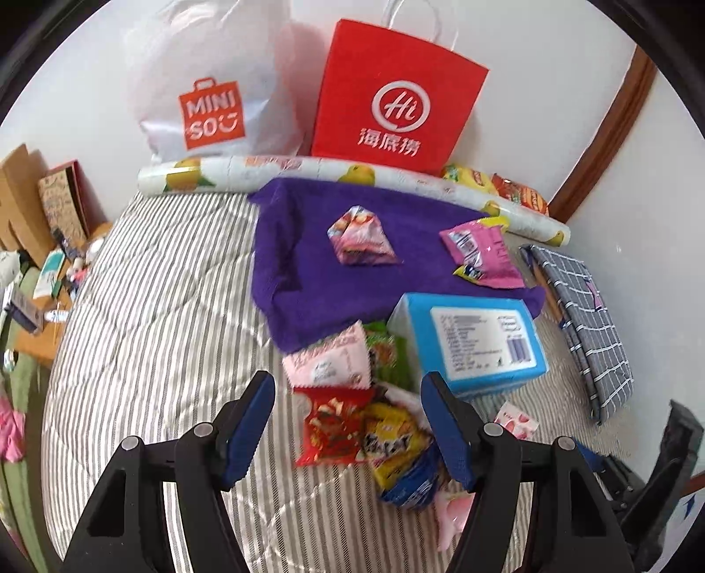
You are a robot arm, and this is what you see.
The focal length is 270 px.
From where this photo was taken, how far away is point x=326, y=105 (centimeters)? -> 30.0 centimeters
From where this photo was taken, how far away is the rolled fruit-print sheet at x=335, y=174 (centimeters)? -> 34.0 centimeters
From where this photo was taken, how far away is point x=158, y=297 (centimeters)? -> 23.2 centimeters
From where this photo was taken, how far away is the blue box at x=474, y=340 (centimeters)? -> 21.1 centimeters
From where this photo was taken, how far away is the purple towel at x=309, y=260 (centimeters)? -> 29.5 centimeters
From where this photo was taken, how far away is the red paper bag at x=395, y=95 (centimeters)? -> 28.9 centimeters
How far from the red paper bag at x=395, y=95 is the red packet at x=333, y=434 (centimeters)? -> 40.6 centimeters
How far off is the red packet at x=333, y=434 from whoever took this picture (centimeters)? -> 16.5 centimeters
